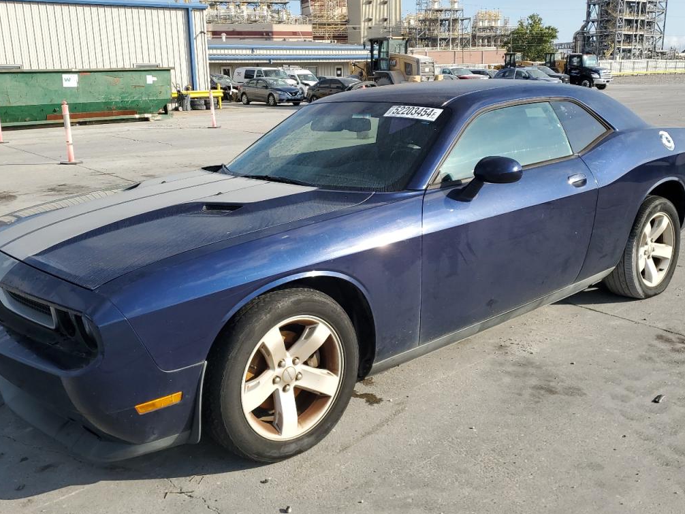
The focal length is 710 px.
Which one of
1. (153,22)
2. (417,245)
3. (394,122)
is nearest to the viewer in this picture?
(417,245)

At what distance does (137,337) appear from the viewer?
245 centimetres

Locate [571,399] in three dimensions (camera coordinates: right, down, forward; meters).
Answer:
(1.13, 0.71, 3.46)

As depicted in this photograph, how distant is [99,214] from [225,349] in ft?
3.85

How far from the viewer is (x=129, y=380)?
247cm

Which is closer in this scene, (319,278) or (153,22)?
(319,278)

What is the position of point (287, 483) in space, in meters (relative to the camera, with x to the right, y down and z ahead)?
(-0.22, 0.90, 2.80)

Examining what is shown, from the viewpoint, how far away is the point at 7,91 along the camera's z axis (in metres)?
20.3

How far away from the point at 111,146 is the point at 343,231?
542 inches

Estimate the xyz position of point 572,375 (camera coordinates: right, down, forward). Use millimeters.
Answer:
(1222, 630, 3730)

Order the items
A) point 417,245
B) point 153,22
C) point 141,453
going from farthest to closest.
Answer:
point 153,22
point 417,245
point 141,453

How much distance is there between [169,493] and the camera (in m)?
2.76

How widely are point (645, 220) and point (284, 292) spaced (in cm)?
281

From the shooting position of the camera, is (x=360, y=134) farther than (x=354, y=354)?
Yes

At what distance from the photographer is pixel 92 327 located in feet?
8.00

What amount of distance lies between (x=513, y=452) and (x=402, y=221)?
111 centimetres

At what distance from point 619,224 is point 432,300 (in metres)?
1.66

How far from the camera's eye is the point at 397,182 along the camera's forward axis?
3.37 metres

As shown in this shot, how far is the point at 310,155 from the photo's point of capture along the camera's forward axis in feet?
12.8

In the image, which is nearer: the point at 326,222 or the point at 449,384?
the point at 326,222

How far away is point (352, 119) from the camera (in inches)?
157

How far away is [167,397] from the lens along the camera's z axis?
8.44ft

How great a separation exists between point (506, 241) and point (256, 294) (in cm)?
144
